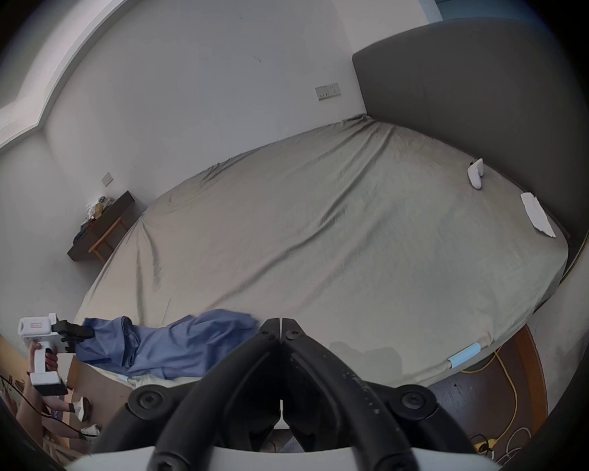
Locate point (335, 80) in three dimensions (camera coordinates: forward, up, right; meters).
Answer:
(1.059, 1.119, 0.309)

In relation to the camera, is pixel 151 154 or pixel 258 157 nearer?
pixel 258 157

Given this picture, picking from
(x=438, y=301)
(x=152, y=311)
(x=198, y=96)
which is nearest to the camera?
(x=438, y=301)

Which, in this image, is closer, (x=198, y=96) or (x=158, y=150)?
(x=198, y=96)

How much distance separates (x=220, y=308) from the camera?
34.6 cm

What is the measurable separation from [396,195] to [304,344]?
18.43 inches

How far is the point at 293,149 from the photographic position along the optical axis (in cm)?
99.0

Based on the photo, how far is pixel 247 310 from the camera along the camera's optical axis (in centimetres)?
32.7

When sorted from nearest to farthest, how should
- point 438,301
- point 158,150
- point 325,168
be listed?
point 438,301 → point 325,168 → point 158,150

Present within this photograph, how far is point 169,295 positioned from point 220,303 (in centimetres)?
19.4

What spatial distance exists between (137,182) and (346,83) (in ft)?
6.53

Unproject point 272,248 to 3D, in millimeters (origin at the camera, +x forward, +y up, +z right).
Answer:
(436, -29, -50)

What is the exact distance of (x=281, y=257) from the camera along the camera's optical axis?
1.333ft

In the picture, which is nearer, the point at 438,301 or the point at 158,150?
the point at 438,301

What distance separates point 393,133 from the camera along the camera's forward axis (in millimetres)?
785

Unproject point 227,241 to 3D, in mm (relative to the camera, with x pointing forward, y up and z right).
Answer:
(517, -15, -190)

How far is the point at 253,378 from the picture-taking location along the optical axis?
0.06 meters

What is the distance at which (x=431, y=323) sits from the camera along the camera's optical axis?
0.21 meters

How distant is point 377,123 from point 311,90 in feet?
1.74

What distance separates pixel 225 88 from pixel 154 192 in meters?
1.14

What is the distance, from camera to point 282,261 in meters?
0.40

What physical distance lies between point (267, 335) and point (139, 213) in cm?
220.3

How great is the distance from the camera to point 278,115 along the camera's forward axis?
121.2 cm
